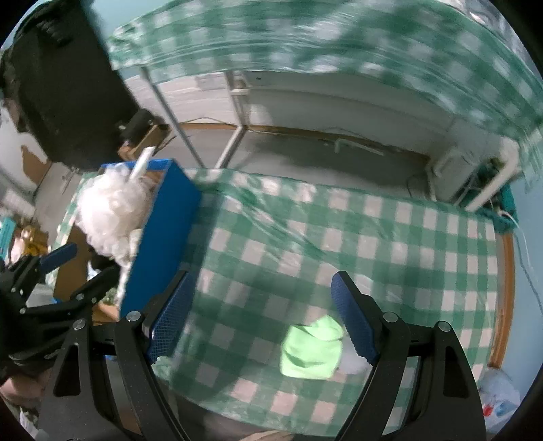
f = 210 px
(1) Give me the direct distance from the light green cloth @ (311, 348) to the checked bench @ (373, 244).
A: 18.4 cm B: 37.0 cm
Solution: A
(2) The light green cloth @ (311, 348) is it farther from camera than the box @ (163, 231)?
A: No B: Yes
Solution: A
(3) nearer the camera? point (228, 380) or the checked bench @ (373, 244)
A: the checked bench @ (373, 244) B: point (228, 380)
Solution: B
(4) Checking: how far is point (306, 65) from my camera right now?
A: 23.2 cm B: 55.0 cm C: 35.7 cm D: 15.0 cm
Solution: A
